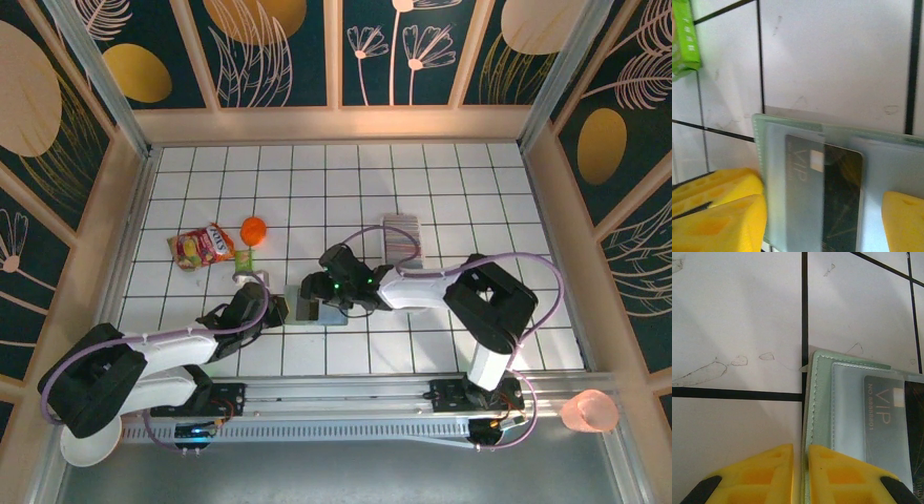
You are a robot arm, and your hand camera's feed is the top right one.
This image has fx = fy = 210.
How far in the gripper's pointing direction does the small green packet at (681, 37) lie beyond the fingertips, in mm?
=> 130 mm.
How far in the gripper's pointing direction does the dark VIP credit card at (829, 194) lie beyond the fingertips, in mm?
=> 24 mm.
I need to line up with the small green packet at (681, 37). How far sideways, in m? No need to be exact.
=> Left: 0.12 m.
